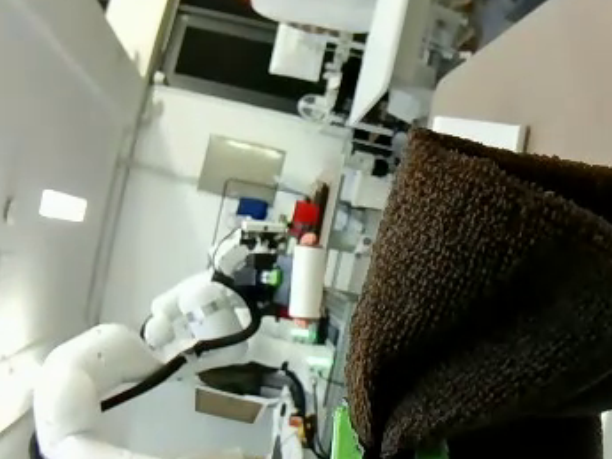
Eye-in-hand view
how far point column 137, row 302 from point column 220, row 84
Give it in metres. It comes to 2.15 m.
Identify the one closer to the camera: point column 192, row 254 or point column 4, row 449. Point column 4, row 449 is nearer the lens.
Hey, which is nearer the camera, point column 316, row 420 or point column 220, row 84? I'd say point column 316, row 420.
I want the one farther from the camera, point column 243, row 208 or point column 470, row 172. It would be point column 243, row 208.
